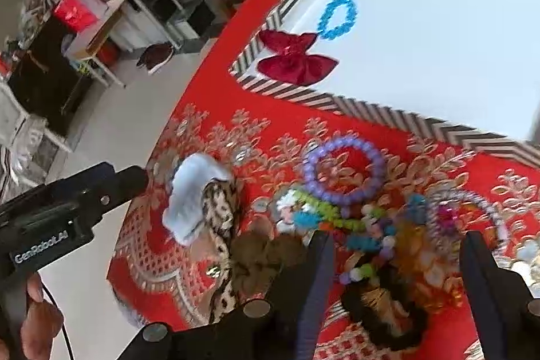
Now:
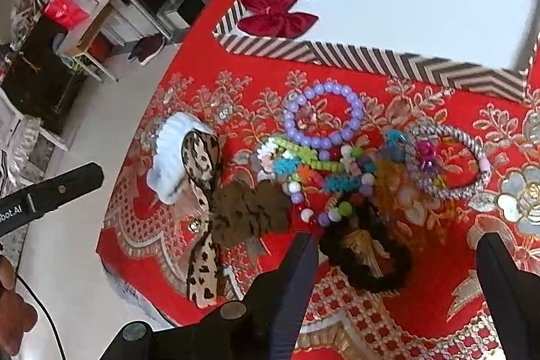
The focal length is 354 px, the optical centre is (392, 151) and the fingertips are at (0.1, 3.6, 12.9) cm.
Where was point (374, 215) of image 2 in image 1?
[395, 276]
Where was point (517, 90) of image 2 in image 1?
[537, 160]
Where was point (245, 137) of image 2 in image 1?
[264, 184]
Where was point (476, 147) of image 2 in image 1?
[494, 214]
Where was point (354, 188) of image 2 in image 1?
[376, 250]
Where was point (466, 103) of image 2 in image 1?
[486, 167]
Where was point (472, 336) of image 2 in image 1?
out of view
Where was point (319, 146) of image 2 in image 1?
[340, 203]
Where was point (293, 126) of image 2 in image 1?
[313, 179]
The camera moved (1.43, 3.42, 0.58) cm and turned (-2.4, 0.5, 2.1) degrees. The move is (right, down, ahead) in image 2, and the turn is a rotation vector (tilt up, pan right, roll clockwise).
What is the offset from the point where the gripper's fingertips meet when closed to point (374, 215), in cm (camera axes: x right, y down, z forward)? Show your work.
Same point in image 1: (395, 276)
Lens distortion: too large to triangulate
Depth ~ 23.2 cm
Right of the camera = (x - centre x) * depth / focal length = (374 - 392) * 23.2 / 354 = -1.2 cm
Down from the camera = (y - centre y) * depth / focal length = (215 - 151) * 23.2 / 354 = 4.2 cm
Offset = (right, down, depth) - fingertips = (-1.2, 4.2, 23.2) - (0.1, 3.6, 12.9) = (-1.3, 0.6, 10.3) cm
Between the fingers? no
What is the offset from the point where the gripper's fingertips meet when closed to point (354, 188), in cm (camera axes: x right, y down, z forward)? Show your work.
Same point in image 1: (376, 250)
Lens distortion: small
Corrected for the turn = (376, 250) rotated by (2.4, -0.5, -2.1) degrees = (376, 235)
Parallax in y = 235 - 188 = 47 px
Pixels from centre = 235 - 151 = 84 px
Depth = (focal length * move down - pixels from centre * move ahead) / parallax = (354 * 3.42 - 84 * 0.58) / 47 = (1210.68 - 48.72) / 47 = 1161.96 / 47 = 24.7 cm
Right of the camera = (x - centre x) * depth / focal length = (354 - 392) * 24.7 / 354 = -2.7 cm
Down from the camera = (y - centre y) * depth / focal length = (188 - 151) * 24.7 / 354 = 2.6 cm
Offset = (right, down, depth) - fingertips = (-2.7, 2.6, 24.7) - (0.1, 3.6, 12.9) = (-2.8, -1.0, 11.8) cm
Between the fingers? no
